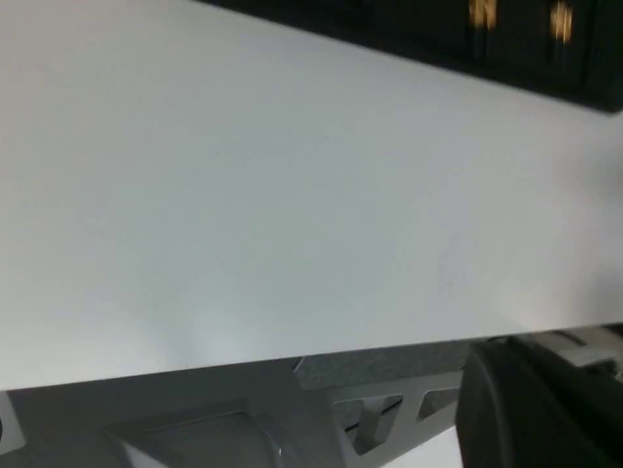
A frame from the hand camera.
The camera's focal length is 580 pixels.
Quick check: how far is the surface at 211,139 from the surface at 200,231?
~4.7 centimetres
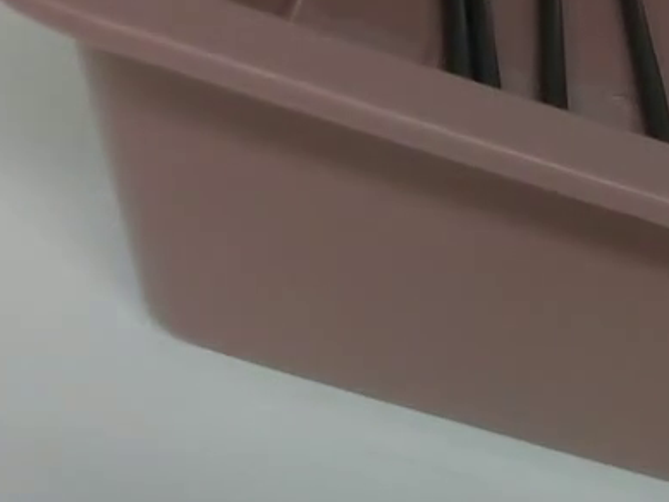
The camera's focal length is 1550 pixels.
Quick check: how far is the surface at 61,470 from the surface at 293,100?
~9.0 centimetres
